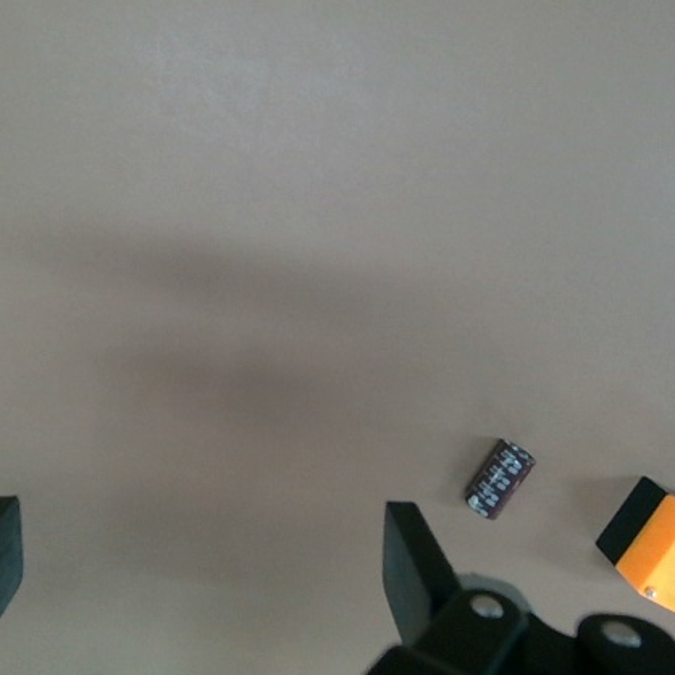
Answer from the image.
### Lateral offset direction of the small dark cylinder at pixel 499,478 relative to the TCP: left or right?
right

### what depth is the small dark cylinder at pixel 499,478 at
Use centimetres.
around 50.6 cm

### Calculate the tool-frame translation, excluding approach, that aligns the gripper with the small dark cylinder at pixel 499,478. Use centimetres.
21.7 cm right and 13.3 cm down

